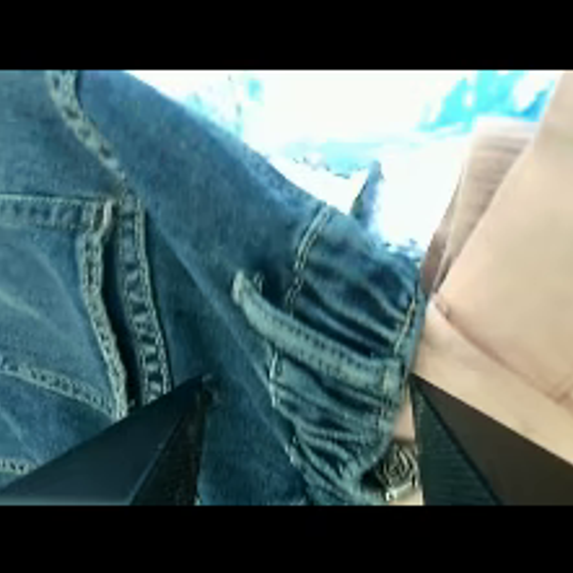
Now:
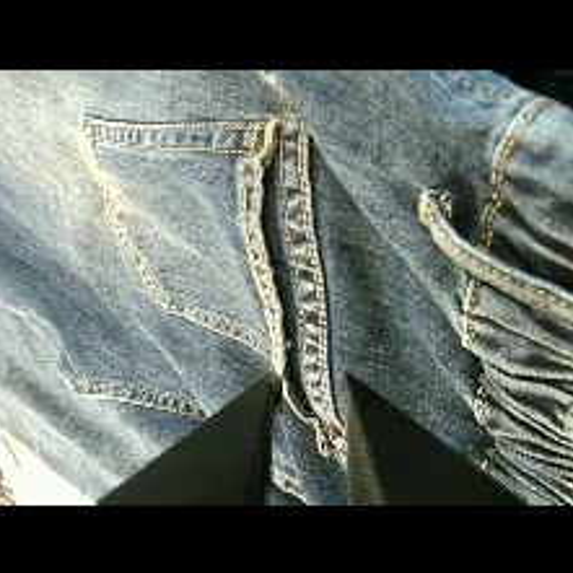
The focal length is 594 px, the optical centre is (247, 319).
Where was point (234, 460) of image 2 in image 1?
on the gripper
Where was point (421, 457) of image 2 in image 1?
on the gripper
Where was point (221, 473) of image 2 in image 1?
on the gripper
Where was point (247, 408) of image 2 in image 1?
on the gripper
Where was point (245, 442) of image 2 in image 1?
on the gripper
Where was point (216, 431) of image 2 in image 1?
on the gripper
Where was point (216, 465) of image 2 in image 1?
on the gripper
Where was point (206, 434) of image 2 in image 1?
on the gripper
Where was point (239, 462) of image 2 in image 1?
on the gripper
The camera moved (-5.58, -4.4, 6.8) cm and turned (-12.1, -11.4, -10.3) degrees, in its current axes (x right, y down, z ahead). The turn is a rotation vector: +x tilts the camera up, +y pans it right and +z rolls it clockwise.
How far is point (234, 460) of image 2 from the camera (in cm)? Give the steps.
Match in image 1: it moves with the camera, so can't triangulate
Depth ≈ 11.3 cm
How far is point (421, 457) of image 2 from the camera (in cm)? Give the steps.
Match in image 1: it moves with the camera, so can't triangulate
Depth ≈ 11.3 cm
